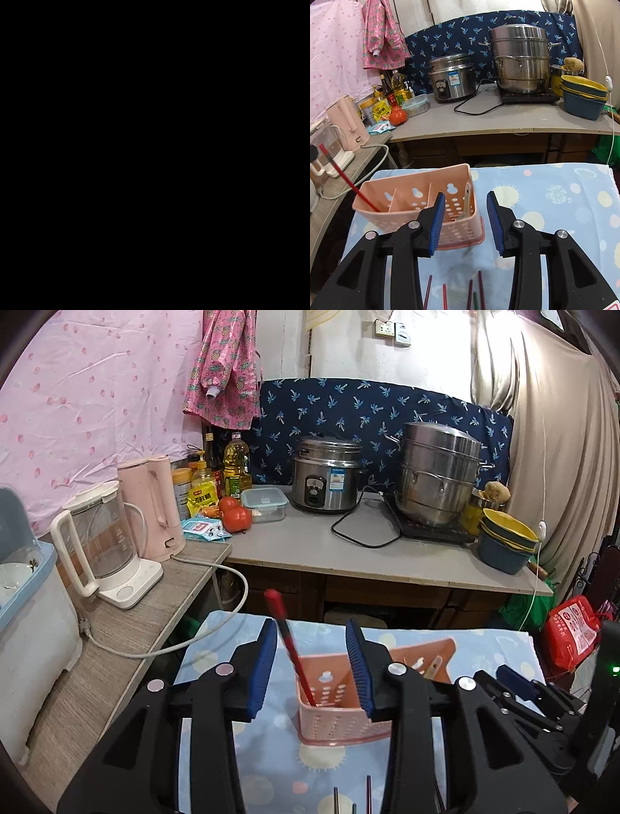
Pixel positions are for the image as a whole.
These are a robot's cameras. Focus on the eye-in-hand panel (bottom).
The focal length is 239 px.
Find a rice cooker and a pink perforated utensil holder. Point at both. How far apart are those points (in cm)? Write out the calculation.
Rice cooker: at (328, 476), depth ≈ 74.1 cm
Pink perforated utensil holder: at (341, 709), depth ≈ 17.9 cm
Offset across the image ≈ 40.5 cm
Depth offset = 74.1 - 17.9 = 56.2 cm
Total distance = sqrt(offset across the image^2 + depth offset^2) = sqrt(40.5^2 + 56.2^2) = 69.3 cm
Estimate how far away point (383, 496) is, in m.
0.95
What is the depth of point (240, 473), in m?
0.83
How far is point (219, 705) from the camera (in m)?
0.06
